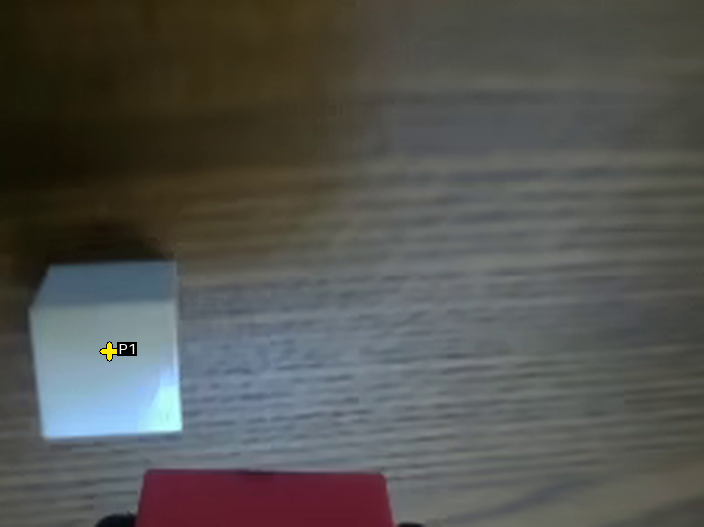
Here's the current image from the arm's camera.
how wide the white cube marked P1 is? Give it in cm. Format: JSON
{"result_cm": 2.6}
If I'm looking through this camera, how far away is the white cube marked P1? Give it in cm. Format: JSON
{"result_cm": 15.9}
